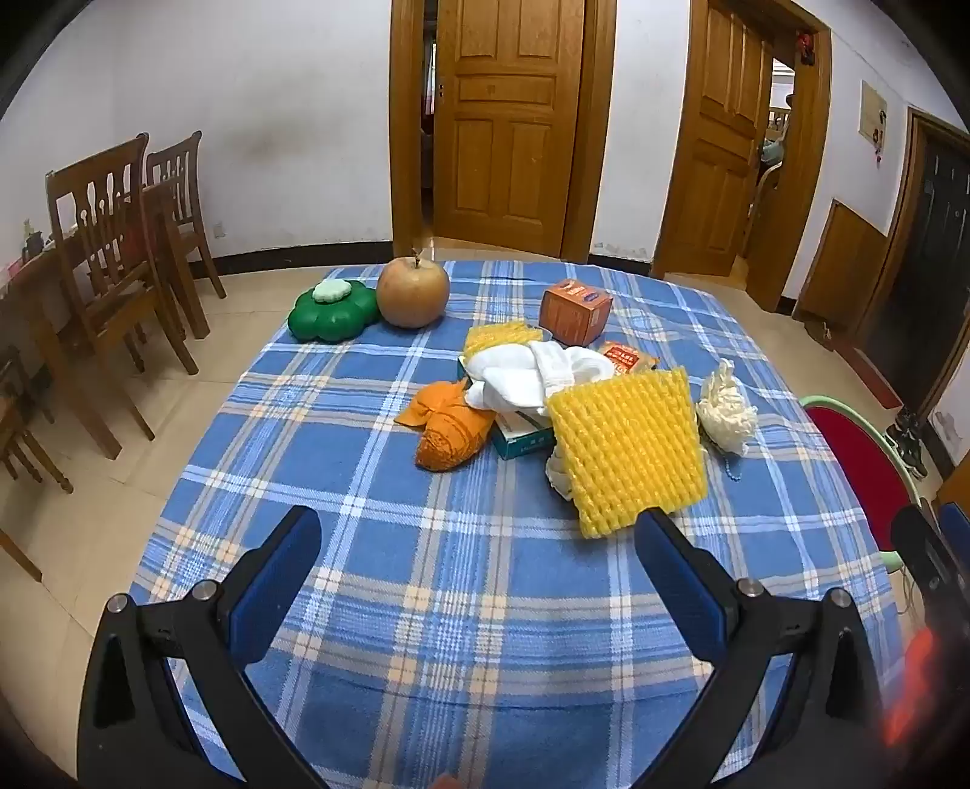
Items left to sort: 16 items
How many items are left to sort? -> 16 items
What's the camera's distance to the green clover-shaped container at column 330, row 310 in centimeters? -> 31.7
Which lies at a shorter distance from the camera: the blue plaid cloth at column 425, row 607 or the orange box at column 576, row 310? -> blue plaid cloth
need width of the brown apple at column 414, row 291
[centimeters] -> 6.5
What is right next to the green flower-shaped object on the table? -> A brown apple
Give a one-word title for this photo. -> Tabletop
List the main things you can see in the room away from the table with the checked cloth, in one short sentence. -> There are wooden chairs, wooden doors, a dark door and some shoes on the floor.
